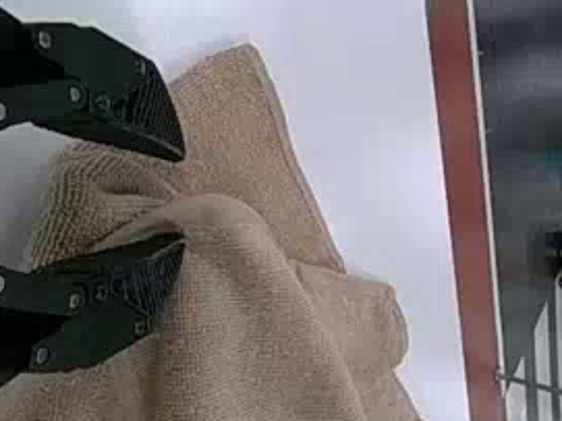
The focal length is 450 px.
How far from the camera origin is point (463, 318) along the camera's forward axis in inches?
107.06

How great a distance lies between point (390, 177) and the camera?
0.41 m

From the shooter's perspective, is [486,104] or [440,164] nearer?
[440,164]

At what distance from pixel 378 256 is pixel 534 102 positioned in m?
4.17

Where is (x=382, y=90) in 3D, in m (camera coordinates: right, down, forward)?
(0.091, -0.107, 0.390)

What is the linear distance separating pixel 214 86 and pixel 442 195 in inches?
12.72

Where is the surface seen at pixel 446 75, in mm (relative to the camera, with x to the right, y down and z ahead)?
(926, -753, 2389)

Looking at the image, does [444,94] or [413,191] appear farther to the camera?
[444,94]

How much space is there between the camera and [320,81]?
330 millimetres

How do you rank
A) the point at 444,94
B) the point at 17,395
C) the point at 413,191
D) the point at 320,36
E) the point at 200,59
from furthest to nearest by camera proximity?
the point at 444,94 → the point at 413,191 → the point at 320,36 → the point at 200,59 → the point at 17,395

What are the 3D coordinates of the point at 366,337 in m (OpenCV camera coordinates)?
(0.070, 0.103, 0.364)

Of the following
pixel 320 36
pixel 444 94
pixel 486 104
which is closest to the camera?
pixel 320 36

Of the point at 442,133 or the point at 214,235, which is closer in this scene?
the point at 214,235

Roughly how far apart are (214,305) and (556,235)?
5.36 metres

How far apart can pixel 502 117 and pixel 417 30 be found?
124.68 inches

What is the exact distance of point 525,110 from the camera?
357.4cm

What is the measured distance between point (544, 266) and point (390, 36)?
4.66 meters

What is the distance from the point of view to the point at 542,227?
4.14 m

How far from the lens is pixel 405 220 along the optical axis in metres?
0.43

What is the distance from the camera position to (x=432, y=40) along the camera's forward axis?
2.24m

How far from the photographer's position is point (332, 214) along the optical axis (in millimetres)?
348

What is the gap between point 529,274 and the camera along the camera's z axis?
3.85m

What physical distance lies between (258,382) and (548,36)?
16.442 ft
